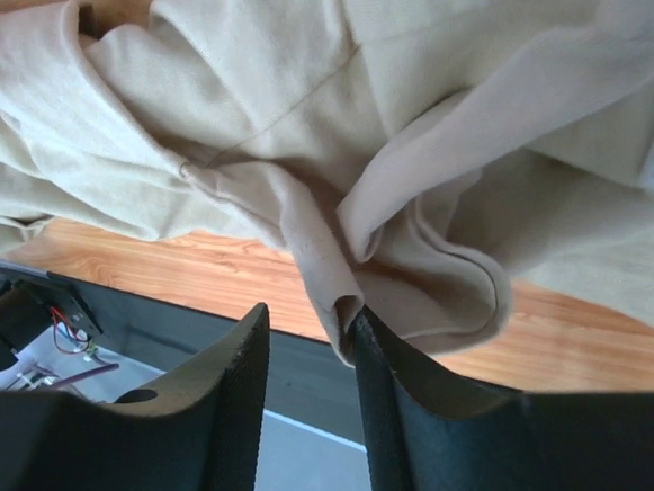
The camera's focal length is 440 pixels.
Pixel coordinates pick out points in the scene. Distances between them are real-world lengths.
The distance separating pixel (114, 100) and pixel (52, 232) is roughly 0.308m.
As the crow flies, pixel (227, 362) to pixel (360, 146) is 0.088m.
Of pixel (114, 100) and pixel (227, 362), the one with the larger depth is pixel (114, 100).
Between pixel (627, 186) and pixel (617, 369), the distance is 0.111m.
